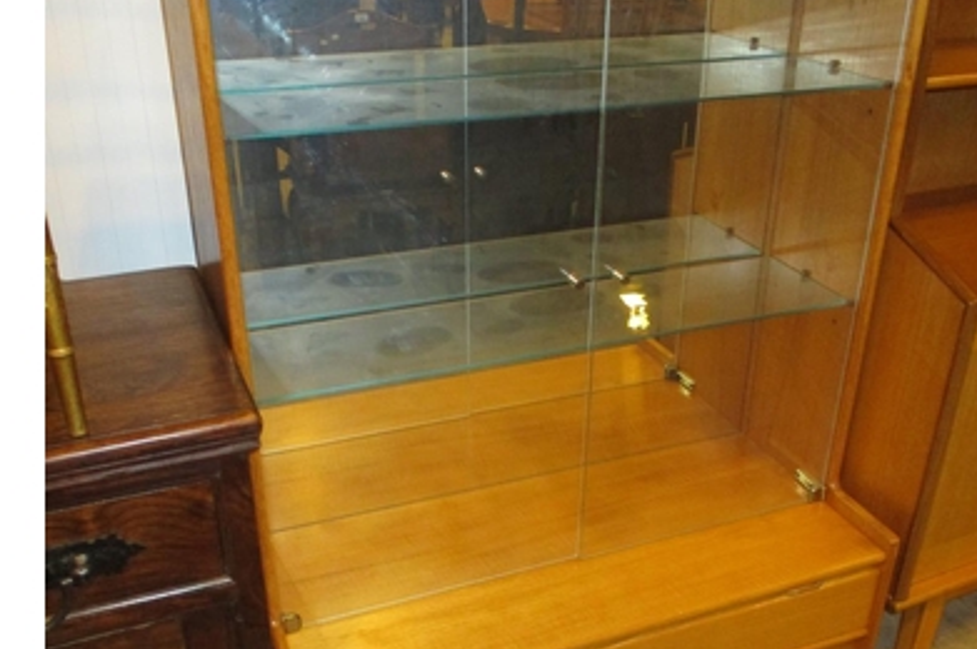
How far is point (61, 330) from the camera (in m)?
1.043
